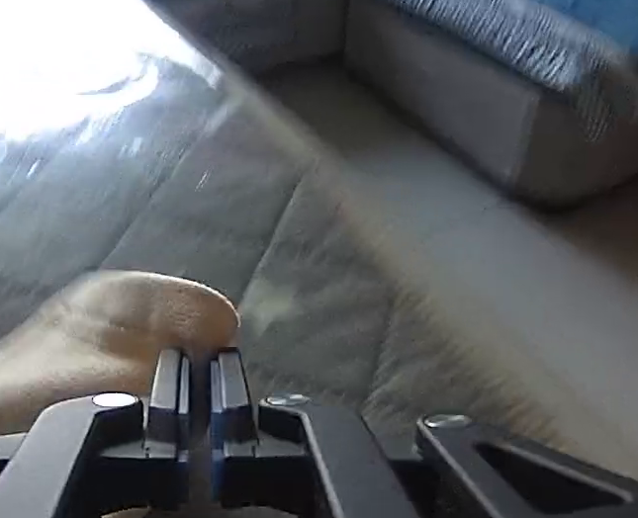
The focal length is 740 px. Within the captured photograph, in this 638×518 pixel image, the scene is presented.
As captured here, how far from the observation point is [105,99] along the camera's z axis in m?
0.328

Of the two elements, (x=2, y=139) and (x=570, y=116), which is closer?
(x=2, y=139)

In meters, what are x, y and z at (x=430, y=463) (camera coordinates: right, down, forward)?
(0.015, 0.026, 0.092)

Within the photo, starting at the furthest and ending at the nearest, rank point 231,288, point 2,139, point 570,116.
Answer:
point 570,116 > point 2,139 > point 231,288

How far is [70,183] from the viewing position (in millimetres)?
275

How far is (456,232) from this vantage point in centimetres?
137.0

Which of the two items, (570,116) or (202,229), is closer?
(202,229)

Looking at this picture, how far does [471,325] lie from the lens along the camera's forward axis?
233 millimetres

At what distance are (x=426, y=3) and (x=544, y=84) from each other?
337 mm

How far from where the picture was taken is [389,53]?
5.317 feet

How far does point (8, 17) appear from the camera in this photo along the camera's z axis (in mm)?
402

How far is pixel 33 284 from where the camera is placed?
0.753 ft

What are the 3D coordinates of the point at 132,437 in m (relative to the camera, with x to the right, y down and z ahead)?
(-0.025, 0.025, 0.098)

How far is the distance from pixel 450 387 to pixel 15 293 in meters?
0.140

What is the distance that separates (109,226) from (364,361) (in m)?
0.105

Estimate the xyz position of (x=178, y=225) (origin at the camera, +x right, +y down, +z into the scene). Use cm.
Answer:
(-5.0, -1.2, 25.9)

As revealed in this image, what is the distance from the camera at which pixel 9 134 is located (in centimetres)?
29.8

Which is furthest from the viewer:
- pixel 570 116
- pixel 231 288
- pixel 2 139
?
pixel 570 116

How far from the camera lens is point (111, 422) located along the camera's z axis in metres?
0.095

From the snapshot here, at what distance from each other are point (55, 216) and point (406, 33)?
55.42 inches

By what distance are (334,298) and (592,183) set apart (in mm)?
1296

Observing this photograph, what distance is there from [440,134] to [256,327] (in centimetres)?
141.9
